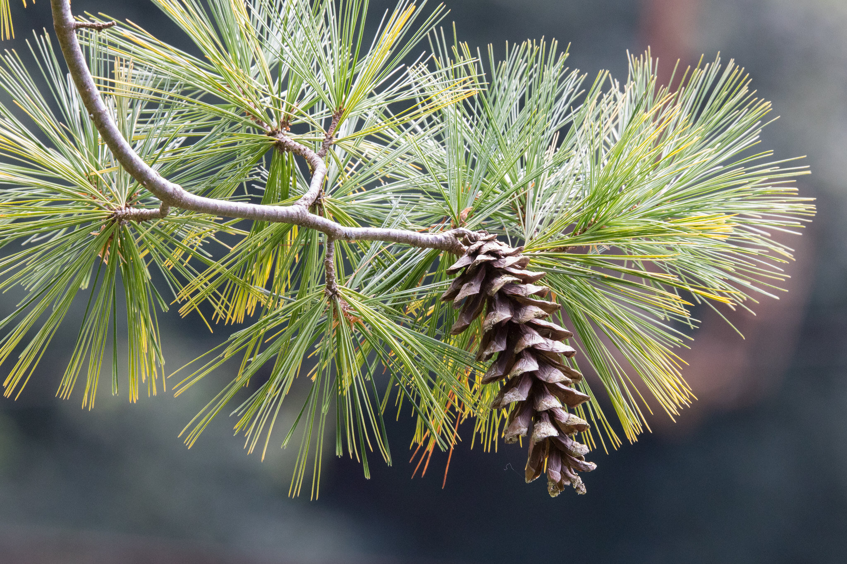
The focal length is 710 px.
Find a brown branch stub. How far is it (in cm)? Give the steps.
Pixel: (330, 270)
Edges: (329, 237), (330, 299)
Size in pixels = √((330 - 329)² + (299 - 237)²) = 62 px
Real size ≈ 3.4 cm
Depth = focal length × real size / size in pixels = 710 × 3.4 / 62 = 38.9 cm
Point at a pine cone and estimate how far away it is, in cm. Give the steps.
Pixel: (522, 357)
Edges: (479, 240), (578, 491)
Size in pixels = √((578 - 479)² + (491 - 240)²) = 270 px
Real size ≈ 13.5 cm
Depth = focal length × real size / size in pixels = 710 × 13.5 / 270 = 35.5 cm
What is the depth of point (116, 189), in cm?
38.2
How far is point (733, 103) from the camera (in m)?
0.419
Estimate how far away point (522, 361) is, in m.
0.346
